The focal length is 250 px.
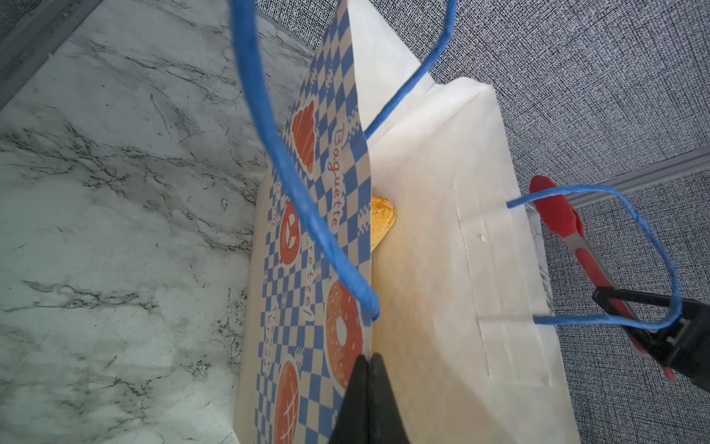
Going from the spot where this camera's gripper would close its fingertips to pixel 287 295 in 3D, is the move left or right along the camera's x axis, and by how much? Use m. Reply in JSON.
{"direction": "left", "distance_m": 0.045}

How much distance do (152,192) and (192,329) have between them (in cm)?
15.1

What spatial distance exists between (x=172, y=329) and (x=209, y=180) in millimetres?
167

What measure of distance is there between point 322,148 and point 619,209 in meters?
0.959

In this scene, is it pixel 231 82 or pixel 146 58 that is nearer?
pixel 146 58

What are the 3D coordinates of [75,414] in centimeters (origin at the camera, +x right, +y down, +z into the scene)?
(-24.9, 15.2, 21.4)

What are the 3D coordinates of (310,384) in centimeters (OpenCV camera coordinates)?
(-2.4, 6.8, 11.3)

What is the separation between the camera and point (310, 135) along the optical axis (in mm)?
142

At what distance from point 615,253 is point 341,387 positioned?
93.2 cm

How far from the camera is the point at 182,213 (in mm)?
292

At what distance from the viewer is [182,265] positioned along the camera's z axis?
280 millimetres

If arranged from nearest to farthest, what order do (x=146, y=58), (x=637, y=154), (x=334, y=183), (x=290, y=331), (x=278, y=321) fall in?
1. (x=334, y=183)
2. (x=290, y=331)
3. (x=278, y=321)
4. (x=146, y=58)
5. (x=637, y=154)

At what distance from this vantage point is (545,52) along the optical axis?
1.539 ft

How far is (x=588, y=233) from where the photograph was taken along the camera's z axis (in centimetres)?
75.2

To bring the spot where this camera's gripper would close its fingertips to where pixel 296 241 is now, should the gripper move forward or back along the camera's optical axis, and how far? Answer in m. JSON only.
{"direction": "forward", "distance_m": 0.055}

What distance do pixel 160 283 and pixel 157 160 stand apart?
0.439 ft

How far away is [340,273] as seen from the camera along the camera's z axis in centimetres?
8.3

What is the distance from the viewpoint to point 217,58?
1.196 ft

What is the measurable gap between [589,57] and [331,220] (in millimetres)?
634

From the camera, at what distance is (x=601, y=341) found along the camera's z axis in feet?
2.152

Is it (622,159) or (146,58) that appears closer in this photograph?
(146,58)

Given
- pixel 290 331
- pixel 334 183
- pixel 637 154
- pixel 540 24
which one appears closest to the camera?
pixel 334 183

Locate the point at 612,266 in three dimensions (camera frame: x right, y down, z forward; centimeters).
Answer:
(69.3, 10.5, 68.5)

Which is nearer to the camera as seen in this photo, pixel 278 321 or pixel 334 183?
pixel 334 183

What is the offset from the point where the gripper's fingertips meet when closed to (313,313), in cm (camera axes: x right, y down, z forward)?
(-2.3, -1.2, 2.4)

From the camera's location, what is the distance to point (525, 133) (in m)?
0.619

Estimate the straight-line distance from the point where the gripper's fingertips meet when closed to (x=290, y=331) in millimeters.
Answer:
63
